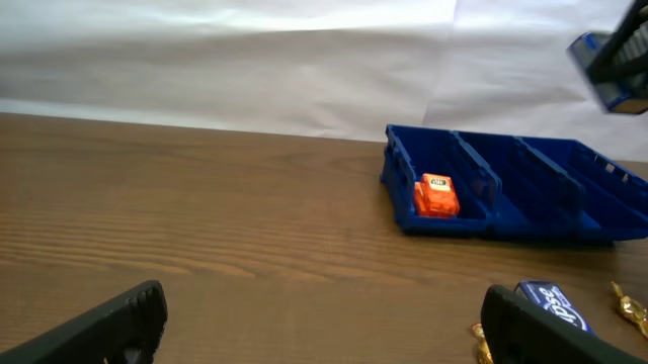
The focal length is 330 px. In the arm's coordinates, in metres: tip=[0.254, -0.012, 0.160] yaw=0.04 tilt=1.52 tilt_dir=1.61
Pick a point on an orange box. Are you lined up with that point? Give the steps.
Orange box: pixel (435, 195)
Going straight down, the gripper lands: below the image
Gap right in the image: about 0.137 m
Gap up in the image: about 0.276 m
Image right, in the arm's axes = (cos(yaw), sin(yaw)) = (cos(0.04), sin(0.04)) = (0.999, 0.040)
Image up, in the arm's axes = (-sin(yaw), cos(yaw)) = (-0.040, 0.999)
Move = gap right * image right + gap up * image up = 0.137 * (0.999, 0.040) + 0.276 * (-0.040, 0.999) = (0.126, 0.281) m
Target = tip + move = (0.254, -0.012) + (0.126, 0.281) = (0.380, 0.269) m
Distance to move = sqrt(0.126^2 + 0.281^2) = 0.308 m
Lined up (within 0.02 m)? 0.308 >= 0.02, so no
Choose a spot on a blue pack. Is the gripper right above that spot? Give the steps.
Blue pack: pixel (552, 302)
Going straight down, the gripper lands: below the image
Gap right in the image: about 0.216 m
Gap up in the image: about 0.146 m
Image right, in the arm's axes = (cos(yaw), sin(yaw)) = (cos(0.04), sin(0.04)) = (0.999, 0.040)
Image up, in the arm's axes = (-sin(yaw), cos(yaw)) = (-0.040, 0.999)
Move = gap right * image right + gap up * image up = 0.216 * (0.999, 0.040) + 0.146 * (-0.040, 0.999) = (0.210, 0.154) m
Target = tip + move = (0.254, -0.012) + (0.210, 0.154) = (0.464, 0.142) m
Distance to move = sqrt(0.210^2 + 0.154^2) = 0.260 m
Lined up (within 0.02 m)? 0.260 >= 0.02, so no
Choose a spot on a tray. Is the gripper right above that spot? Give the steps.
Tray: pixel (567, 192)
Going straight down, the gripper lands: below the image
Gap right in the image: about 0.286 m
Gap up in the image: about 0.278 m
Image right, in the arm's axes = (cos(yaw), sin(yaw)) = (cos(0.04), sin(0.04)) = (0.999, 0.040)
Image up, in the arm's axes = (-sin(yaw), cos(yaw)) = (-0.040, 0.999)
Move = gap right * image right + gap up * image up = 0.286 * (0.999, 0.040) + 0.278 * (-0.040, 0.999) = (0.275, 0.289) m
Target = tip + move = (0.254, -0.012) + (0.275, 0.289) = (0.529, 0.277) m
Distance to move = sqrt(0.275^2 + 0.289^2) = 0.399 m
Lined up (within 0.02 m)? 0.399 >= 0.02, so no
